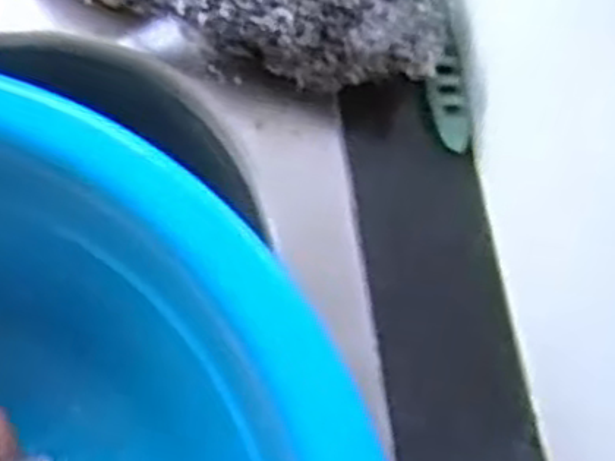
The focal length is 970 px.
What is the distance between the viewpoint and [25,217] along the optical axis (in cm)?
44.2

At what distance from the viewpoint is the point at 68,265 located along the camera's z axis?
1.499ft

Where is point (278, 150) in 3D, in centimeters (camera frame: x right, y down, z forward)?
(-1.3, -3.5, 42.3)

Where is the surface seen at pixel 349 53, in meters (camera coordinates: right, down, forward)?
(0.016, -0.073, 0.403)

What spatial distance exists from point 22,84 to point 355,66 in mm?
143

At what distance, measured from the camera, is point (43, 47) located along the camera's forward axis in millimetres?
428

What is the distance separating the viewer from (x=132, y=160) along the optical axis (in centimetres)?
40.1

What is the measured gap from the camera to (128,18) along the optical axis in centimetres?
43.6

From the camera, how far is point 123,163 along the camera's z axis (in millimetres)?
400

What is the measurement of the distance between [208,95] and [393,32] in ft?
0.27

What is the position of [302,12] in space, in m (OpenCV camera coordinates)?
(-0.002, -0.089, 0.393)

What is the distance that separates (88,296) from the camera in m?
0.46

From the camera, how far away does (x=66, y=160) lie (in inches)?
15.82

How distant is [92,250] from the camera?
0.45m
